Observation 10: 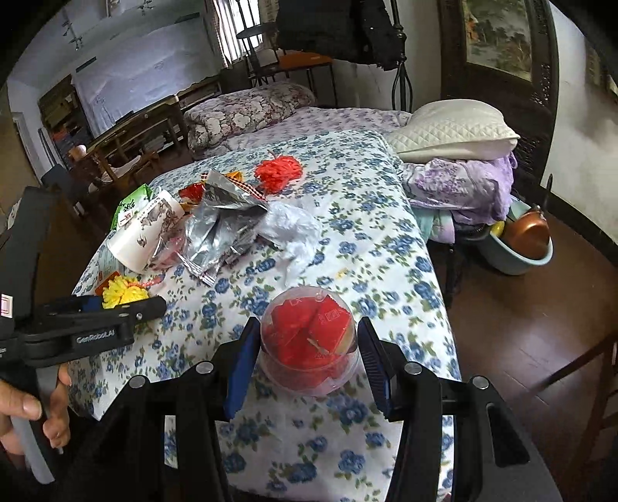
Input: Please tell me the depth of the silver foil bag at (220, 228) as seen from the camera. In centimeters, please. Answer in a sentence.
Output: The camera is separated from the silver foil bag at (220, 228) by 19 cm.
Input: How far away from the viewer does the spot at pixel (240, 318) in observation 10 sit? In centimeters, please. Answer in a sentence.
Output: Along the camera's viewing axis, the spot at pixel (240, 318) in observation 10 is 17 cm out.
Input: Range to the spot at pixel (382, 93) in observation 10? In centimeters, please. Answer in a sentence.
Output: The spot at pixel (382, 93) in observation 10 is at a depth of 119 cm.
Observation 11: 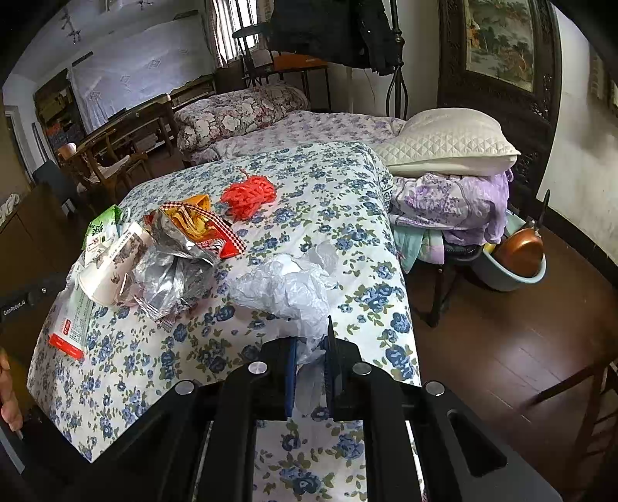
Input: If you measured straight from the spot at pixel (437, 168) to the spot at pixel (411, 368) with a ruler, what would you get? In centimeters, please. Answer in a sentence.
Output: The straight-line distance between the spot at pixel (437, 168) and the spot at pixel (411, 368) is 44 cm.
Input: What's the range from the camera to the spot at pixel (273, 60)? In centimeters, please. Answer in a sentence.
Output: The spot at pixel (273, 60) lies at roughly 129 cm from the camera.
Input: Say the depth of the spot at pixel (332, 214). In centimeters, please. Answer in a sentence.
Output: The estimated depth of the spot at pixel (332, 214) from the camera is 23 cm.
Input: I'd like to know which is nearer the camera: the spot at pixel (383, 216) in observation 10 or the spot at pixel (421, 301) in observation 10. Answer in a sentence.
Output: Of the spot at pixel (421, 301) in observation 10 and the spot at pixel (383, 216) in observation 10, the one nearer the lens is the spot at pixel (421, 301) in observation 10.
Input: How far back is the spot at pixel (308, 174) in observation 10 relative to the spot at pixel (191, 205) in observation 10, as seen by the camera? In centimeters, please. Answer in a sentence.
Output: The front-to-back separation from the spot at pixel (191, 205) in observation 10 back to the spot at pixel (308, 174) in observation 10 is 6 cm.
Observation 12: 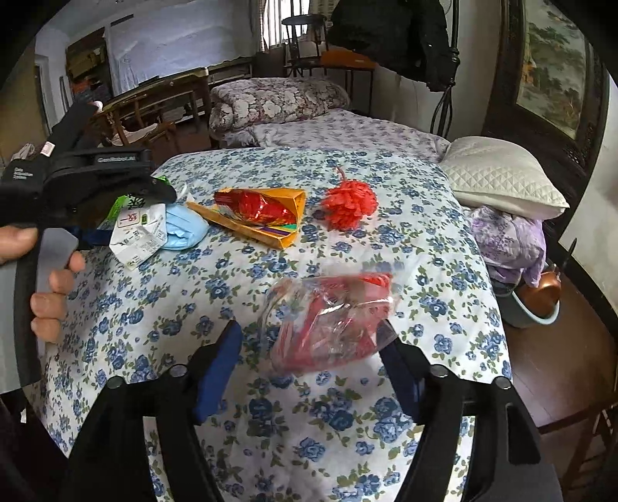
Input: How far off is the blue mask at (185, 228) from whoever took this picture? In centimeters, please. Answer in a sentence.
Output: From the look of it, the blue mask at (185, 228) is 19 cm from the camera.
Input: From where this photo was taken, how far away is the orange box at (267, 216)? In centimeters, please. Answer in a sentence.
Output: Relative to the camera, the orange box at (267, 216) sits at a depth of 19 cm.
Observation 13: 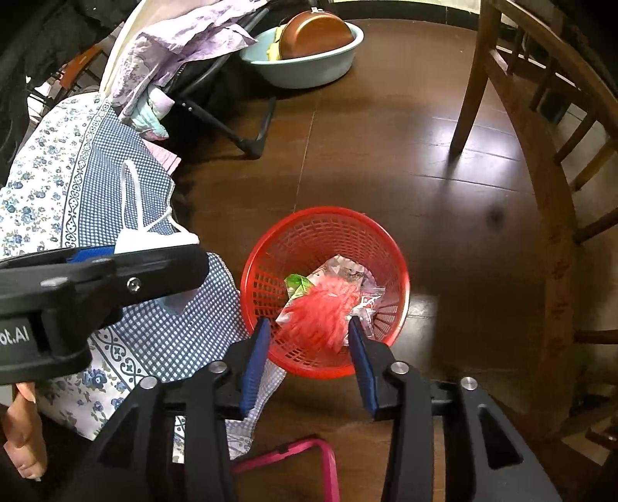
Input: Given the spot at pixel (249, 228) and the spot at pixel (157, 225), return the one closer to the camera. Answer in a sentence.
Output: Of the two, the spot at pixel (249, 228) and the spot at pixel (157, 225), the one nearest the camera is the spot at pixel (157, 225).
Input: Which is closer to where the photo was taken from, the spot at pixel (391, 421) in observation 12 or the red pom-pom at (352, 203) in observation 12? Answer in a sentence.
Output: The spot at pixel (391, 421) in observation 12 and the red pom-pom at (352, 203) in observation 12 differ in depth, and the closer of them is the spot at pixel (391, 421) in observation 12.
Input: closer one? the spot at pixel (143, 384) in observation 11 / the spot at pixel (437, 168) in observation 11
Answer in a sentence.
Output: Out of the spot at pixel (143, 384) in observation 11 and the spot at pixel (437, 168) in observation 11, closest to the camera is the spot at pixel (143, 384) in observation 11.
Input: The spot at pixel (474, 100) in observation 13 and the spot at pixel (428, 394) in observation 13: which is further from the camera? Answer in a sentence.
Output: In terms of distance to the camera, between the spot at pixel (474, 100) in observation 13 and the spot at pixel (428, 394) in observation 13 the larger belongs to the spot at pixel (474, 100) in observation 13.
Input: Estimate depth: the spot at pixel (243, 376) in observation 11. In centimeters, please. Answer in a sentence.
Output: The distance between the lens and the spot at pixel (243, 376) in observation 11 is 7 cm.
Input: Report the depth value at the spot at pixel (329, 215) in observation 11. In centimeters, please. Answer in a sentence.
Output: The z-distance from the camera to the spot at pixel (329, 215) in observation 11 is 23 cm.
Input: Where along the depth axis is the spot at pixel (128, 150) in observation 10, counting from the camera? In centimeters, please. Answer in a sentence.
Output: The depth at the spot at pixel (128, 150) in observation 10 is 141 cm.
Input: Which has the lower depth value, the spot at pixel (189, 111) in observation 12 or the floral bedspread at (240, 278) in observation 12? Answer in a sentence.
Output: For the spot at pixel (189, 111) in observation 12 versus the floral bedspread at (240, 278) in observation 12, closer to the camera is the floral bedspread at (240, 278) in observation 12.
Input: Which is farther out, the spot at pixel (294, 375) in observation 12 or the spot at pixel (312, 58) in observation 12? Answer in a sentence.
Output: Of the spot at pixel (294, 375) in observation 12 and the spot at pixel (312, 58) in observation 12, the one sitting further away is the spot at pixel (312, 58) in observation 12.
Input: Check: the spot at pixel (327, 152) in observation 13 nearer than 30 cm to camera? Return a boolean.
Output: false
